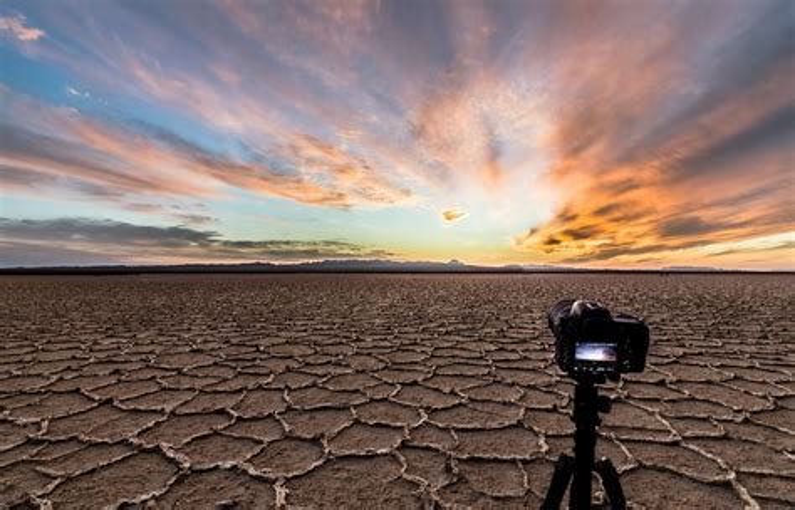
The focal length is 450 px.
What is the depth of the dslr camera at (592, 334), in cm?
100.9
